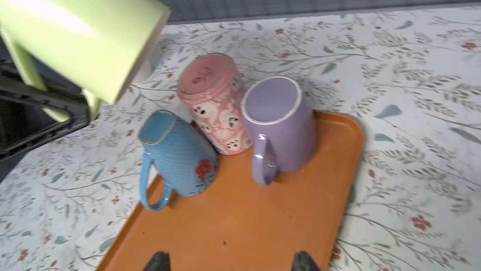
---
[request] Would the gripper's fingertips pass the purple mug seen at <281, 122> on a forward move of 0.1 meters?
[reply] No
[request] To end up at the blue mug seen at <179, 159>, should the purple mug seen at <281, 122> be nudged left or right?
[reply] left
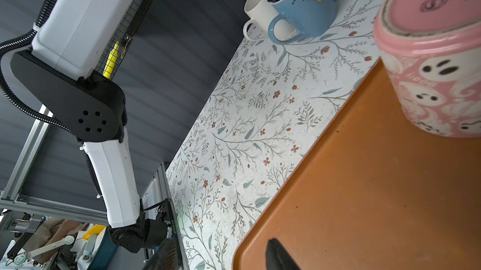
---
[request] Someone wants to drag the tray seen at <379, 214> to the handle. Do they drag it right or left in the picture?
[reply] left
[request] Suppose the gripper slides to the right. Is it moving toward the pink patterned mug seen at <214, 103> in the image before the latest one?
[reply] No
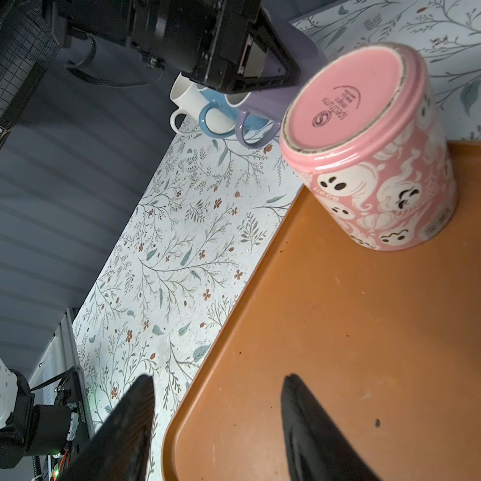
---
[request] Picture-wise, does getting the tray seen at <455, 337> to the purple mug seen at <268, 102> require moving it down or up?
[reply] up
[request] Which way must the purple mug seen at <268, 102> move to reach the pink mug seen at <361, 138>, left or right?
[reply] right
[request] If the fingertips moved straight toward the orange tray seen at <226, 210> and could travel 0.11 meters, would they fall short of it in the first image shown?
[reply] Yes
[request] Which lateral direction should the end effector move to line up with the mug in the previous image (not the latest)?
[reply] right
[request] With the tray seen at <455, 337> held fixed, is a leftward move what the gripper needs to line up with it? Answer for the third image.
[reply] No
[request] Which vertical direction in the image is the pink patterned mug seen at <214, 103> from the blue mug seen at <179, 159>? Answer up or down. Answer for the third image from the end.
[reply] up
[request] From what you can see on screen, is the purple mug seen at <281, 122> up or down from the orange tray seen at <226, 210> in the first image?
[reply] up
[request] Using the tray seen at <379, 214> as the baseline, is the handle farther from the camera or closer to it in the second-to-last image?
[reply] farther
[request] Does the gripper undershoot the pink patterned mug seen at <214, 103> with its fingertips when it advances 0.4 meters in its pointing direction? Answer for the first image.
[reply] No
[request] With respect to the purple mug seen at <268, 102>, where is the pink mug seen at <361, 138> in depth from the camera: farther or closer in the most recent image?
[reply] closer
